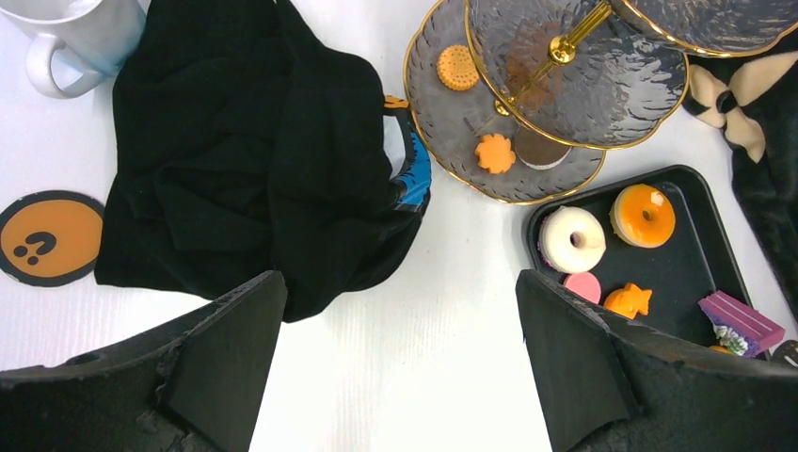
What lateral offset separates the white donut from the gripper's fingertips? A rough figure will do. Right 7 inches.
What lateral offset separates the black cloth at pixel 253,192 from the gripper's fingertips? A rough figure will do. Left 5 inches.
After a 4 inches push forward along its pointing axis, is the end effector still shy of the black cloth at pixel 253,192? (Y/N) Y.
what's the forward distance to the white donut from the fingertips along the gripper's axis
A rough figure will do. 7 inches.
